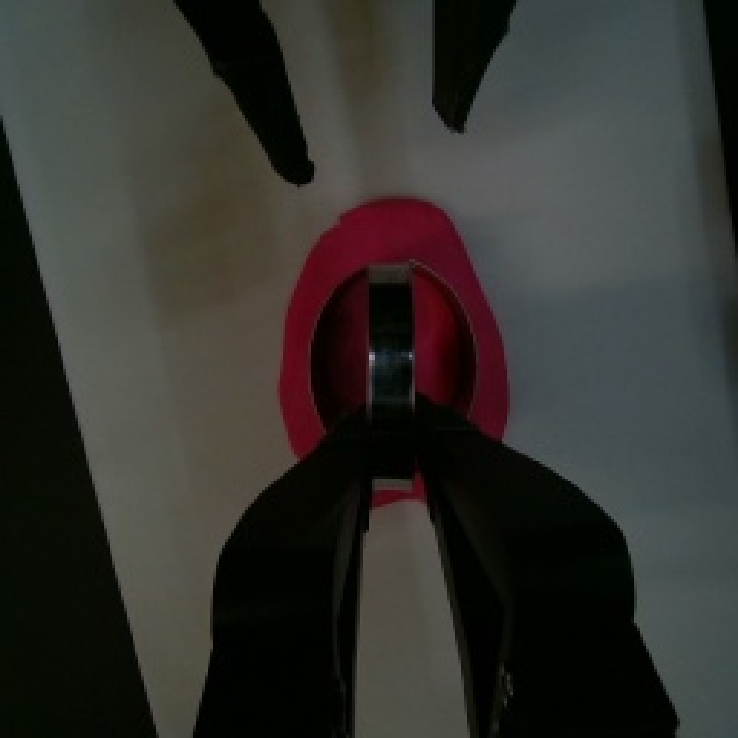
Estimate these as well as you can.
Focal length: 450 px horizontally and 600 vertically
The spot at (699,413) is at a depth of 167 mm.
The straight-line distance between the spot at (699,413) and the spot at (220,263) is 187 mm.
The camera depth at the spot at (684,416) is 168 mm.
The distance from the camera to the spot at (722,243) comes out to 162 mm.
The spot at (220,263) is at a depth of 176 mm.
